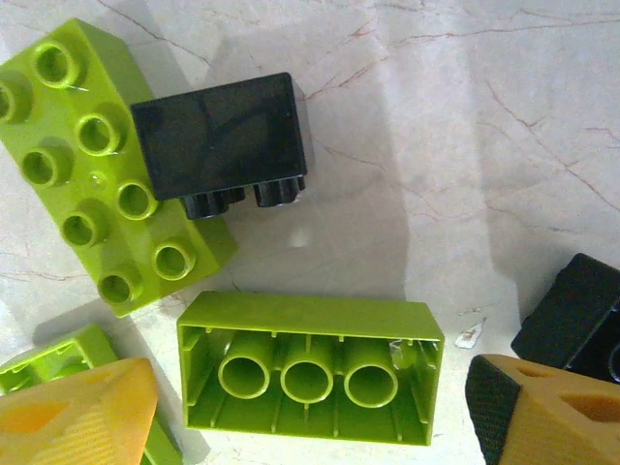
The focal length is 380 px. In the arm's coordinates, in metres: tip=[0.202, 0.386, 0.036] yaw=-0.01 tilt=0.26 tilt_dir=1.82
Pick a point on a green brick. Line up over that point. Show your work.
Green brick: pixel (84, 349)
Going straight down, the gripper lands at: (312, 373)
Offset right in the picture ≈ -0.065 m
Offset up in the picture ≈ 0.001 m
Picture right, in the arm's axes = (cos(yaw), sin(yaw)) = (cos(-0.01), sin(-0.01)) = (1.000, -0.010)
Picture up, in the arm's axes = (-sin(yaw), cos(yaw)) = (0.010, 1.000)
Move = offset right · picture right + offset up · picture up = -0.065 · (1.000, -0.010) + 0.001 · (0.010, 1.000) = (-0.065, 0.002) m
New position = tip + move = (0.202, 0.386) + (-0.065, 0.002) = (0.137, 0.388) m
Distance to move = √((-0.065)² + 0.002²) = 0.065 m
Already lined up (within 0.02 m)? 0.065 ≥ 0.02, so no
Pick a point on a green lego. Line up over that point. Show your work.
Green lego: pixel (311, 367)
Going straight down, the gripper lands at: (312, 373)
Offset right in the picture ≈ -0.001 m
Offset up in the picture ≈ -0.003 m
Picture right, in the arm's axes = (cos(yaw), sin(yaw)) = (cos(-0.01), sin(-0.01)) = (1.000, -0.010)
Picture up, in the arm's axes = (-sin(yaw), cos(yaw)) = (0.010, 1.000)
Move = offset right · picture right + offset up · picture up = -0.001 · (1.000, -0.010) + (-0.003) · (0.010, 1.000) = (-0.001, -0.003) m
New position = tip + move = (0.202, 0.386) + (-0.001, -0.003) = (0.201, 0.383) m
Distance to move = √((-0.001)² + (-0.003)²) = 0.003 m
Already lined up (within 0.02 m)? 0.003 < 0.02, so yes
